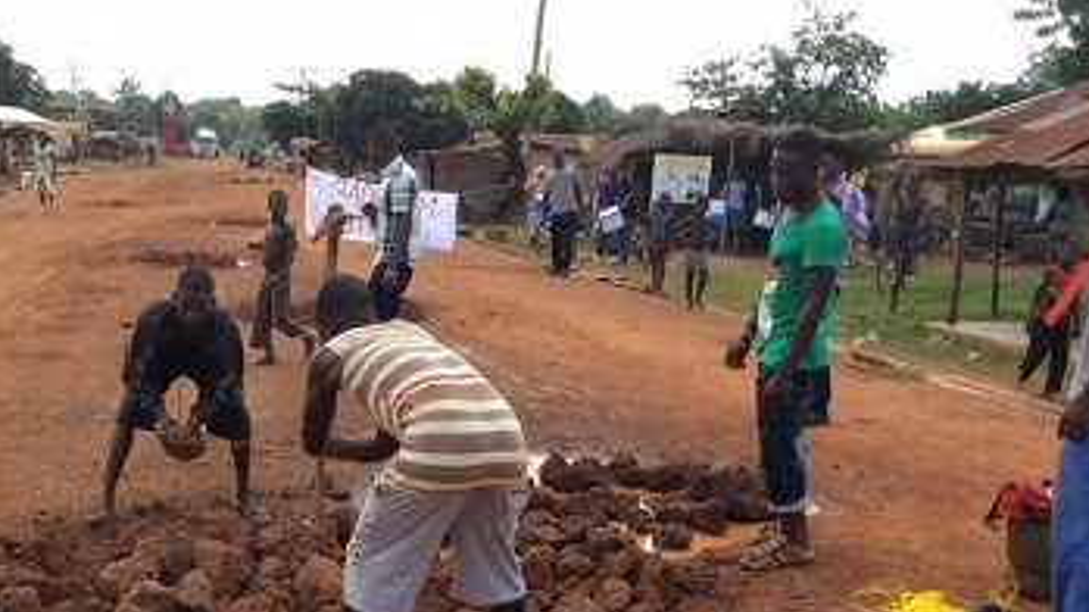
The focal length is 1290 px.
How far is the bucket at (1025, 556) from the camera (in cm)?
526.6
